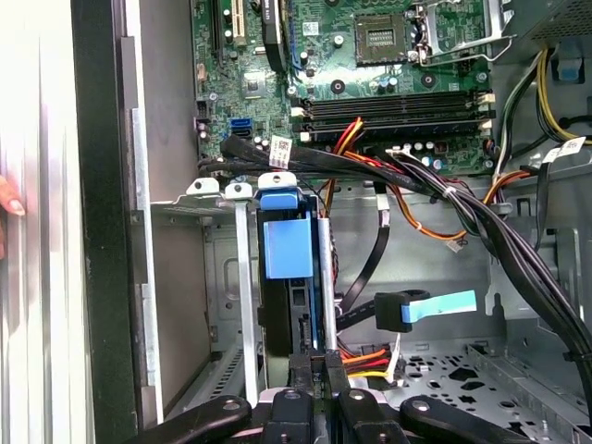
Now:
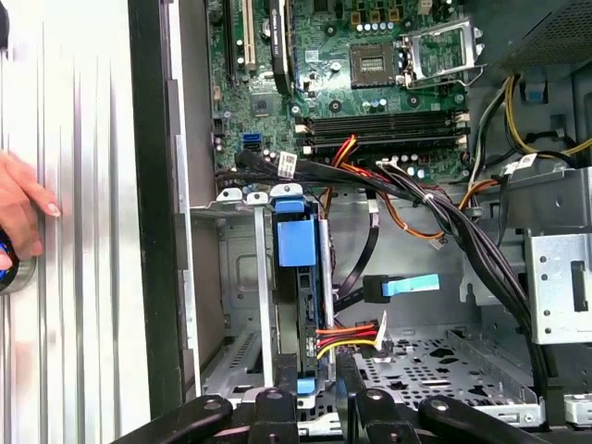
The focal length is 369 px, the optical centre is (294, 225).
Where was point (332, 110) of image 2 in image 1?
[334, 91]
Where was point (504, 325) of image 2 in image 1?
[537, 341]
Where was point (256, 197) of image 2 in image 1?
[237, 189]
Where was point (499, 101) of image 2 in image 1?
[529, 79]
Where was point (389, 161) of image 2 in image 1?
[401, 149]
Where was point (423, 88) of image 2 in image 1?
[439, 65]
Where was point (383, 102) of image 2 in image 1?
[393, 81]
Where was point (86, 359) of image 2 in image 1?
[54, 376]
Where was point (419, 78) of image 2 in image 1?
[435, 53]
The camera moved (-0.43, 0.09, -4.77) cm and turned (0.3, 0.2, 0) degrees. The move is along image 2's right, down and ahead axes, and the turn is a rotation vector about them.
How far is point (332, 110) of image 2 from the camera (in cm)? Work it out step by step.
Match in image 1: (334, 91)
Lens distortion: small
Corrected for the turn = (334, 91) rotated by (-0.3, -0.2, 0) degrees = (333, 93)
Shift in y = 93 − 110 = -17 px
Pixels from centre = 93 − 225 = -132 px
Depth = (focal length × move down − pixels from centre × move ahead) ÷ shift = (369 × 0.09 − (-132) × (-4.77)) ÷ (-17) = (33.21 − 629.64) ÷ (-17) = -596.43 ÷ (-17) = 35.1 cm
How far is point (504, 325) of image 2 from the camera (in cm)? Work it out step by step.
Match in image 1: (537, 341)
Lens distortion: small
Corrected for the turn = (537, 341) rotated by (-0.3, -0.2, 0) degrees = (536, 343)
Shift in x = 536 − 504 = 32 px
Pixels from centre = 536 − 294 = 242 px
Depth = (focal length × move right − pixels from centre × move ahead) ÷ shift = (369 × (-0.43) − 242 × (-4.77)) ÷ 32 = (-158.67 − (-1154.34)) ÷ 32 = 995.67 ÷ 32 = 31.1 cm
